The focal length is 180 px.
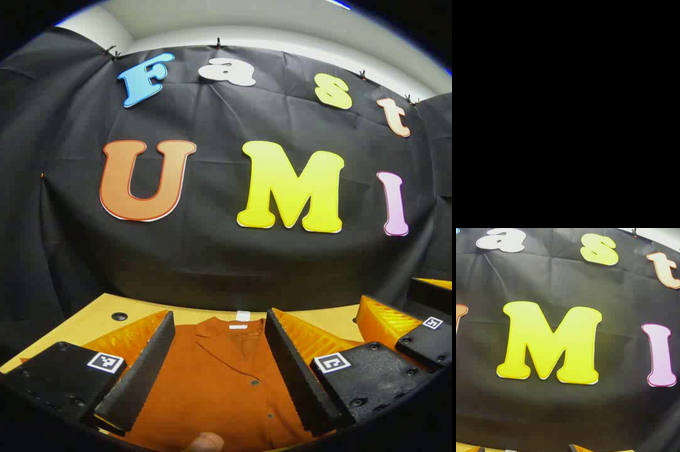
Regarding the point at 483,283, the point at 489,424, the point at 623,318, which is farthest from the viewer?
the point at 623,318

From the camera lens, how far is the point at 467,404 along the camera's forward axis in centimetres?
51.2

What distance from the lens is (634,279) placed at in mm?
836

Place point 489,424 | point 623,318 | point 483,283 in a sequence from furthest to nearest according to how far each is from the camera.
point 623,318 → point 483,283 → point 489,424

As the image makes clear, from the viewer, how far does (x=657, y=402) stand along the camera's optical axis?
695 millimetres

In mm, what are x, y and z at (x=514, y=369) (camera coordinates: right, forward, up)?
(-178, 569, -109)

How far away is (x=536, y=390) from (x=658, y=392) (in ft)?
1.776

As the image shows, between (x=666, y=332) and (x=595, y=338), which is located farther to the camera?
(x=666, y=332)

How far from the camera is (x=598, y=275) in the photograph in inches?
30.74

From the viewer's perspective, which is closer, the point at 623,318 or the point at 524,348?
the point at 524,348

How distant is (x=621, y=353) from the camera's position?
2.240 feet

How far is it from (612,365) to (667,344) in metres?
0.335

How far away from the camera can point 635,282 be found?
831mm

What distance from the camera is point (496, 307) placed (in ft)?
2.007

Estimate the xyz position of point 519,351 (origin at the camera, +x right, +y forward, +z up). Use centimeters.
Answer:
(-16.4, 58.6, -4.4)

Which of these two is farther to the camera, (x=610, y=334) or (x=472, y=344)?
(x=610, y=334)

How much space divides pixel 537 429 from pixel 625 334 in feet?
1.784

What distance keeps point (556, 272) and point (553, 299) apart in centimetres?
16.6

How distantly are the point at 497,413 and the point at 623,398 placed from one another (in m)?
0.482

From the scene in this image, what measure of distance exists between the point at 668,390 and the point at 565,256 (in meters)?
0.845

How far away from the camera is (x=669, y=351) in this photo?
0.752m

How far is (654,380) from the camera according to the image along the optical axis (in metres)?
0.695

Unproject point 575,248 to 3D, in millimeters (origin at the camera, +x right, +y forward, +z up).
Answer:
(67, 800, 528)
